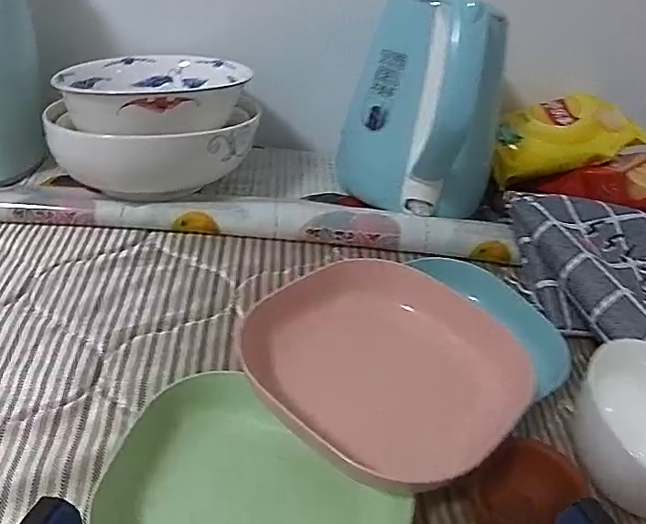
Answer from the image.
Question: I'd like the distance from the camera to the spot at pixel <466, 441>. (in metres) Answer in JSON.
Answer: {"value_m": 0.255}

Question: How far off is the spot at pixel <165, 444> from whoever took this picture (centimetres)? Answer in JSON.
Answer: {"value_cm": 27.4}

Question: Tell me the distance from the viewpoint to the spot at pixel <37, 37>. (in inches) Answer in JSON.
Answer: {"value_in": 20.3}

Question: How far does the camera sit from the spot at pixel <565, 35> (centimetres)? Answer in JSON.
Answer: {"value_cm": 56.7}

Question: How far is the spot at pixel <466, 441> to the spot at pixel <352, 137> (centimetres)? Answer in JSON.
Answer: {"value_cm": 32.3}

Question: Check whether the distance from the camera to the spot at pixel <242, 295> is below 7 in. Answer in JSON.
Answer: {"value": false}

